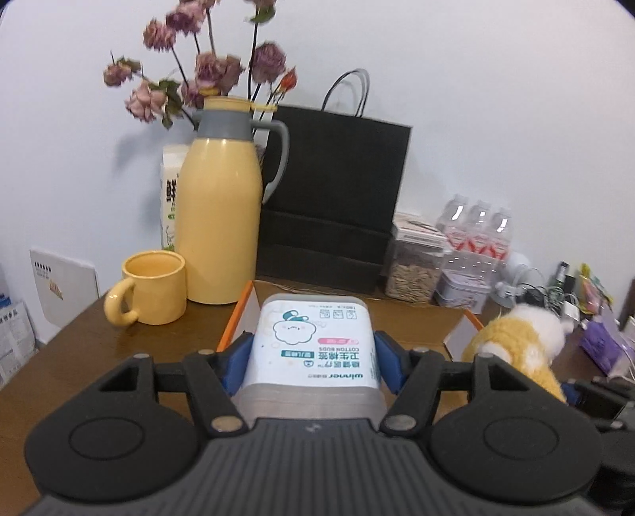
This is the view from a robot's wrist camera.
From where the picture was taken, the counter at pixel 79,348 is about 285 mm away.
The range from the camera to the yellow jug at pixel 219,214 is 403 mm.
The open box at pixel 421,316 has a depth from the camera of 418 mm.
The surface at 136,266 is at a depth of 389 mm.
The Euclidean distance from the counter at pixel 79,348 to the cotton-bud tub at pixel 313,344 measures 355 mm.
